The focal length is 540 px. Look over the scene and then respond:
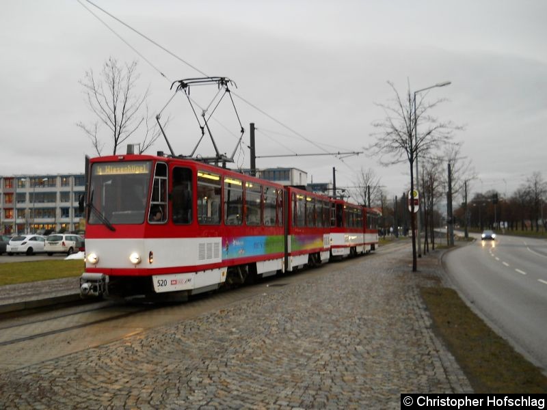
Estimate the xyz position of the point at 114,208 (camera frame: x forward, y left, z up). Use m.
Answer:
(11.45, 3.35, -0.06)

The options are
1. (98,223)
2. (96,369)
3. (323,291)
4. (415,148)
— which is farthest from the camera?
(415,148)

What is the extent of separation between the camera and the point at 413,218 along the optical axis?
20359 mm

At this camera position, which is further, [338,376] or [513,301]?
[513,301]

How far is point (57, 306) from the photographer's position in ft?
39.3

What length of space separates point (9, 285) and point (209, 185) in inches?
260

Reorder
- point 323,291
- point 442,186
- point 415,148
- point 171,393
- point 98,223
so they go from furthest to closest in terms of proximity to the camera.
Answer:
point 442,186 → point 415,148 → point 323,291 → point 98,223 → point 171,393

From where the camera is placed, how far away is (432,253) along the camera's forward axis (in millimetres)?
34281

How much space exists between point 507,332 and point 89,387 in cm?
676

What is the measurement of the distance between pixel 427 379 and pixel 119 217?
7.62m

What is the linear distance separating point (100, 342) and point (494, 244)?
159 ft

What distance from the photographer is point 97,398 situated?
5180 millimetres

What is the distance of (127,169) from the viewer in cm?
1148

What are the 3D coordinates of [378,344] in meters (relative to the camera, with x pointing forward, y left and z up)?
(7.43, -1.43, -1.90)

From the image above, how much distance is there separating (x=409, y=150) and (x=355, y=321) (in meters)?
13.4

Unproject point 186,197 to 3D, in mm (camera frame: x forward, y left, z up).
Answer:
(11953, 1916, 173)

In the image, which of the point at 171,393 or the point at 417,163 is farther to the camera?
the point at 417,163

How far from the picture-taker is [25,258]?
3256cm

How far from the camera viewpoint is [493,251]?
3747 centimetres

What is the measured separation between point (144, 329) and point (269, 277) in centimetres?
1108

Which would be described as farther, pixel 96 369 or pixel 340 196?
pixel 340 196

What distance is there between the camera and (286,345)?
7.40m

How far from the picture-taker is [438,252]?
1431 inches
